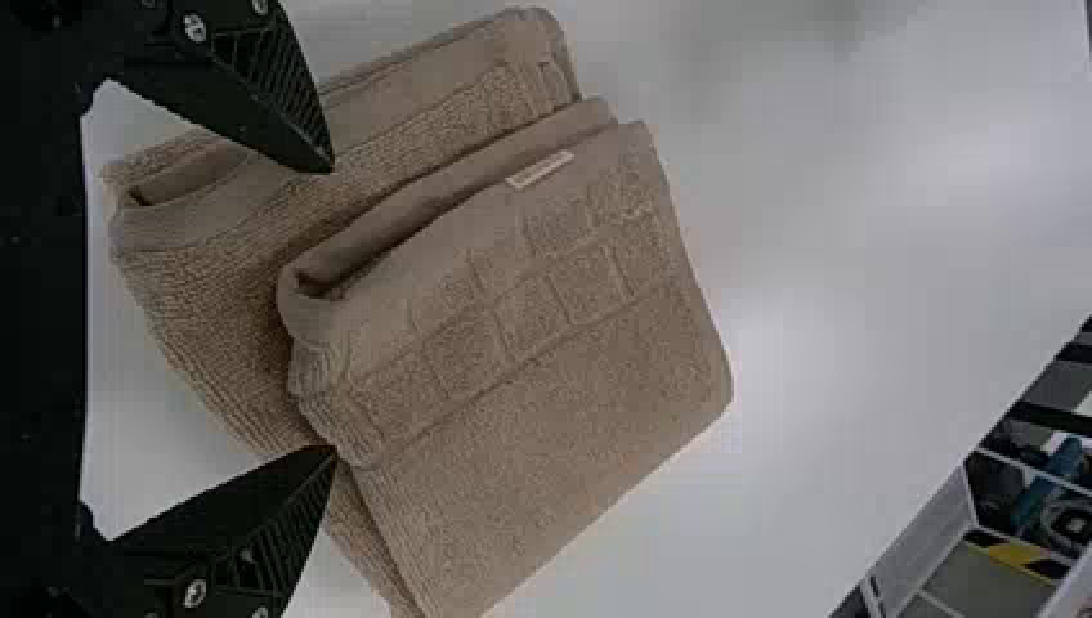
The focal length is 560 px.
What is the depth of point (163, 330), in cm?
17.6
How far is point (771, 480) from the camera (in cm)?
34.1
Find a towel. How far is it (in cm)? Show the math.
Location: (511, 372)
Edges: (345, 458), (685, 257)
Span in pixels = √((685 - 345)² + (458 - 257)²) = 395 px
True span ≈ 16.3 cm
Depth = focal length × true span / span in pixels = 560 × 16.3 / 395 = 23.1 cm
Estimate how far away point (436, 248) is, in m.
0.198
